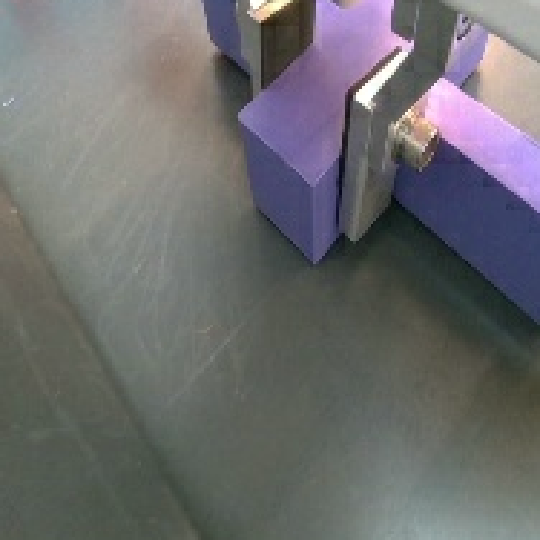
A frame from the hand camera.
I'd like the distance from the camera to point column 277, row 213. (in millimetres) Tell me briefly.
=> Approximately 147 millimeters.
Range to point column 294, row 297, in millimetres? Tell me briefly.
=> About 140 millimeters from the camera.
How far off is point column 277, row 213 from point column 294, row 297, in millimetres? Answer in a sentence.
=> I'd say 22 millimeters.
